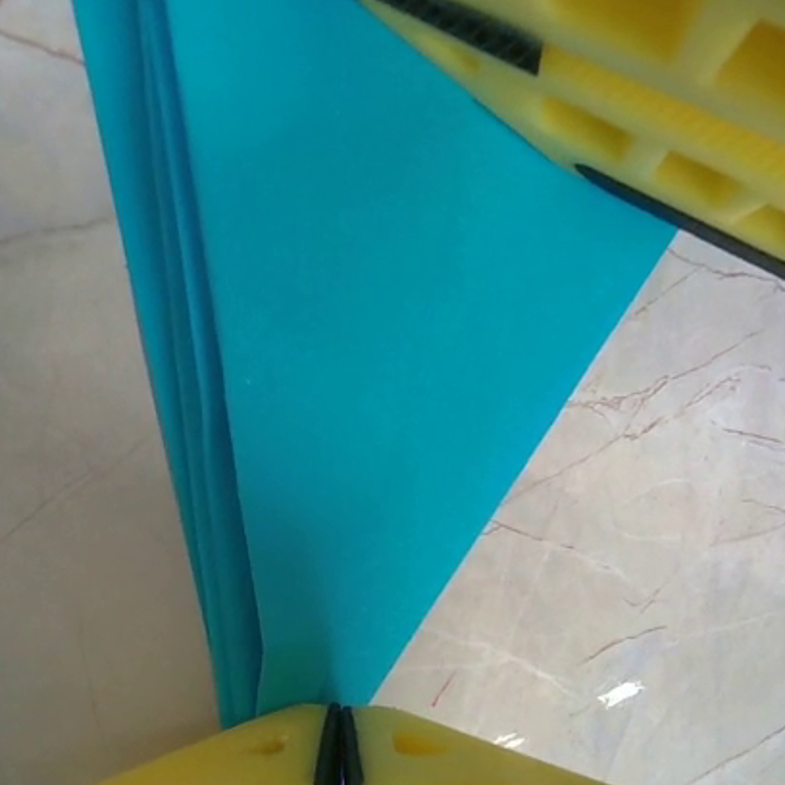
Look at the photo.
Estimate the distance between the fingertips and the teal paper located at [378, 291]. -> 55 mm
